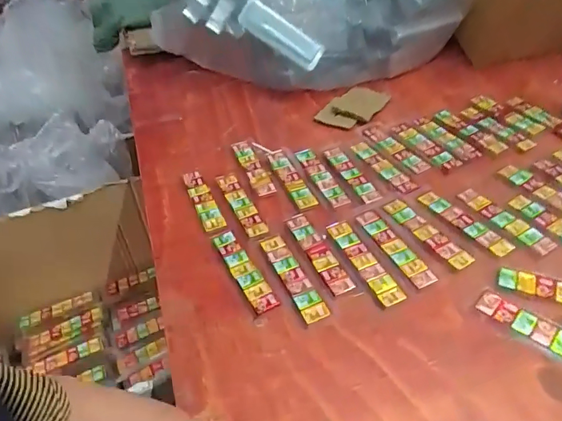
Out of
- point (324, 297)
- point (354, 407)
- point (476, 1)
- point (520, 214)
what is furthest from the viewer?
point (476, 1)

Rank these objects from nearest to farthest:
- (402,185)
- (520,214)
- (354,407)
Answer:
1. (354,407)
2. (520,214)
3. (402,185)

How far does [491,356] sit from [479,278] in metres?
0.083

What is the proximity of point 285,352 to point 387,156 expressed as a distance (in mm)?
318

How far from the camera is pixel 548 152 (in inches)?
24.17

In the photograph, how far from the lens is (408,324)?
17.23 inches

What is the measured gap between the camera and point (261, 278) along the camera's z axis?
47.8 cm

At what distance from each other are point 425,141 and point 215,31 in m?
0.388

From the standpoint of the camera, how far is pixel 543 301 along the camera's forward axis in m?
0.441

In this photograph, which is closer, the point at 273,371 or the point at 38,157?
the point at 273,371

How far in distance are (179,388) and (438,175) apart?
1.327 feet

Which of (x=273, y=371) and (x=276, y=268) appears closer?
(x=273, y=371)

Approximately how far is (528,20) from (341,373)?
2.245 feet

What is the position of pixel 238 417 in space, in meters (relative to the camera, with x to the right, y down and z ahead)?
(-0.036, 0.174, 0.384)

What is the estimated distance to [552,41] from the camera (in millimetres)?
814

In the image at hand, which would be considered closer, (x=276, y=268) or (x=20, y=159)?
(x=276, y=268)

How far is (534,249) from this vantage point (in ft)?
1.628

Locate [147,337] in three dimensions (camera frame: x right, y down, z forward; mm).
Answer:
(-218, 209, 747)

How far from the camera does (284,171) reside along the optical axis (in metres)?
0.608

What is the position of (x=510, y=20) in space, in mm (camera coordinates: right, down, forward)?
(376, -312, 748)

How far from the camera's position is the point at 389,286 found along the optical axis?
0.464m

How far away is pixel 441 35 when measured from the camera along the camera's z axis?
2.594ft

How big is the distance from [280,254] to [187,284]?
0.106 meters
